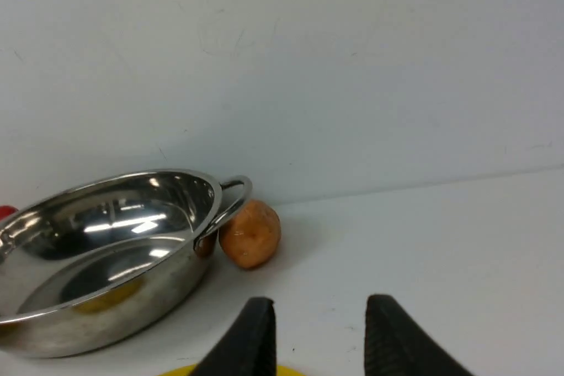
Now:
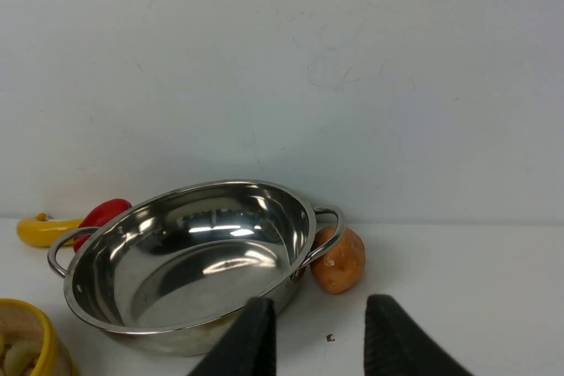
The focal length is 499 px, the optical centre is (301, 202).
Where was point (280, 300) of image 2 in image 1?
[184, 275]
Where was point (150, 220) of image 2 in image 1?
[36, 220]
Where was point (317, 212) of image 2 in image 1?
[223, 186]
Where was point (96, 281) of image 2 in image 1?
out of view
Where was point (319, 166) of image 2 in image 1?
[226, 146]
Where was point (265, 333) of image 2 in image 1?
on the gripper
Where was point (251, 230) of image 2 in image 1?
[155, 222]
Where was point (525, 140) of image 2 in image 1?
[427, 91]
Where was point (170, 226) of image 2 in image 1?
[62, 226]
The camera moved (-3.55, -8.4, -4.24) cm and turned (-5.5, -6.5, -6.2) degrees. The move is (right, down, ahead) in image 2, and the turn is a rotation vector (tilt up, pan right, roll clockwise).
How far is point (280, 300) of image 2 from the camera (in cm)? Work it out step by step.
Same point in image 1: (184, 275)
Lens distortion: small
Without the rotation = (184, 275) rotated by (5.5, 6.5, 6.2) degrees = (239, 216)
Shift in y = 216 - 300 = -84 px
Pixels from centre = 216 - 202 = 14 px
Depth = (focal length * move down - pixels from centre * move ahead) / shift = (499 * (-8.4) - 14 * (-4.24)) / (-84) = (-4191.6 - (-59.36)) / (-84) = -4132.24 / (-84) = 49.2 cm
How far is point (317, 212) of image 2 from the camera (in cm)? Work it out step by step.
Same point in image 1: (223, 186)
Lens distortion: small
Without the rotation = (223, 186) rotated by (5.5, 6.5, 6.2) degrees = (285, 133)
Shift in y = 133 - 212 = -79 px
Pixels from centre = 133 - 202 = -69 px
Depth = (focal length * move down - pixels from centre * move ahead) / shift = (499 * (-8.4) - (-69) * (-4.24)) / (-79) = (-4191.6 - 292.56) / (-79) = -4484.16 / (-79) = 56.8 cm
